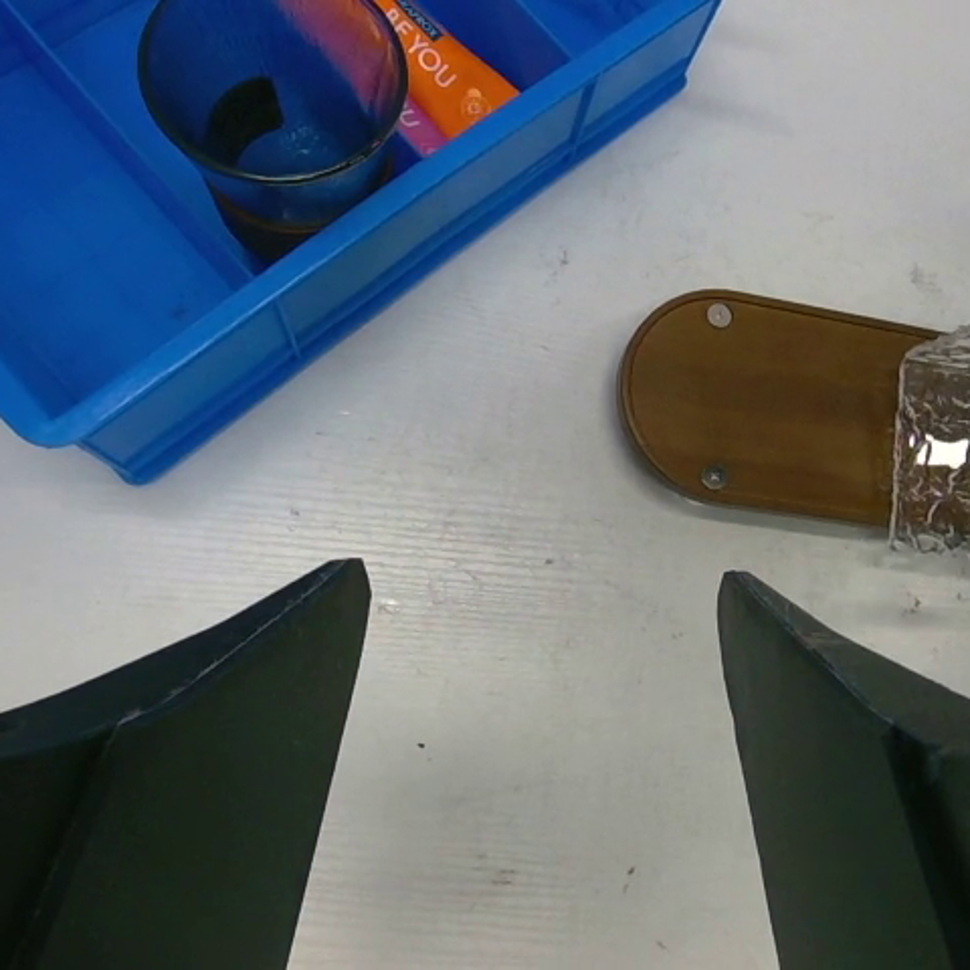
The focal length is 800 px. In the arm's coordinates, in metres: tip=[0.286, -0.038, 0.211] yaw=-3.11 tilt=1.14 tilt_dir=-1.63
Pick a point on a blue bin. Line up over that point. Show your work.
Blue bin: at (95, 302)
Spot straight below the gripper: (466, 644)
Error right in the picture ≈ -0.164 m
Error up in the picture ≈ 0.137 m
Picture right, in the arm's axes = (cos(yaw), sin(yaw)) = (cos(-3.11), sin(-3.11)) = (-1.000, -0.032)
Picture up, in the arm's axes = (-sin(yaw), cos(yaw)) = (0.032, -1.000)
Move = error right × picture right + error up × picture up = -0.164 × (-1.000, -0.032) + 0.137 × (0.032, -1.000) = (0.168, -0.132) m
New position = tip + move = (0.286, -0.038) + (0.168, -0.132) = (0.454, -0.170) m
Distance to move = √(0.168² + (-0.132)²) = 0.214 m
Lined up before moving (within 0.02 m)? 0.214 ≥ 0.02, so no
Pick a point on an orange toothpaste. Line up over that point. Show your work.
Orange toothpaste: at (455, 85)
Spot straight below the gripper: (466, 644)
Error right in the picture ≈ -0.019 m
Error up in the picture ≈ 0.251 m
Picture right, in the arm's axes = (cos(yaw), sin(yaw)) = (cos(-3.11), sin(-3.11)) = (-1.000, -0.032)
Picture up, in the arm's axes = (-sin(yaw), cos(yaw)) = (0.032, -1.000)
Move = error right × picture right + error up × picture up = -0.019 × (-1.000, -0.032) + 0.251 × (0.032, -1.000) = (0.027, -0.250) m
New position = tip + move = (0.286, -0.038) + (0.027, -0.250) = (0.313, -0.288) m
Distance to move = √(0.027² + (-0.250)²) = 0.251 m
Lined up before moving (within 0.02 m)? 0.251 ≥ 0.02, so no
